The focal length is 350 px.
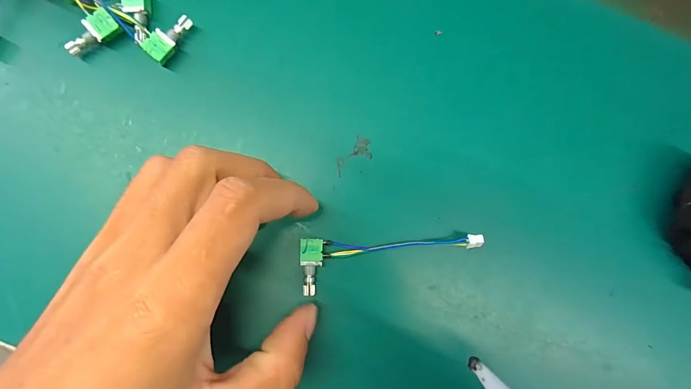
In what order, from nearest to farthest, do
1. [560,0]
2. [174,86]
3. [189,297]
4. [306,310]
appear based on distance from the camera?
[189,297] → [306,310] → [174,86] → [560,0]

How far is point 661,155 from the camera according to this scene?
8.02 inches

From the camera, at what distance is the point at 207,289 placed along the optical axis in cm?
11.5

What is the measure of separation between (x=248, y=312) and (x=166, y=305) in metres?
0.08

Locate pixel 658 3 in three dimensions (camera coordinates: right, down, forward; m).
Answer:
(0.195, -0.119, 0.220)

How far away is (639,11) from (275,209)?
252 mm

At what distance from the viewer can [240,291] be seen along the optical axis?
18.1 cm

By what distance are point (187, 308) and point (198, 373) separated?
3.2cm

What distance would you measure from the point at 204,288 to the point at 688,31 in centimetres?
30.4

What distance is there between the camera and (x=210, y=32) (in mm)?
196

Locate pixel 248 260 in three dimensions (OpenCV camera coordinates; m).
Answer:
(-0.050, 0.035, 0.184)

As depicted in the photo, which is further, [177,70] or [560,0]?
[560,0]

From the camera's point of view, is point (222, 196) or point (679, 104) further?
point (679, 104)

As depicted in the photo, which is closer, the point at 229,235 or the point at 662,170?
the point at 229,235

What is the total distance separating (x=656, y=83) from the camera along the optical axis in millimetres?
220

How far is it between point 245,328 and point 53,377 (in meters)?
0.08

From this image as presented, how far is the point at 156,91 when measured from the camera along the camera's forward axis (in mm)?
191

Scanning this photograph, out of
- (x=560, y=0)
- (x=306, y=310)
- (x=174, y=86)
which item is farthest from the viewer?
(x=560, y=0)

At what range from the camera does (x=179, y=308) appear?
10.9cm

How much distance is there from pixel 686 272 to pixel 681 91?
0.358ft

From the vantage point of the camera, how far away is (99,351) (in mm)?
107

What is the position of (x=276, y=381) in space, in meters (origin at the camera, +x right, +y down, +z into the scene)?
(-0.027, 0.074, 0.140)

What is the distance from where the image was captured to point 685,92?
0.22 meters
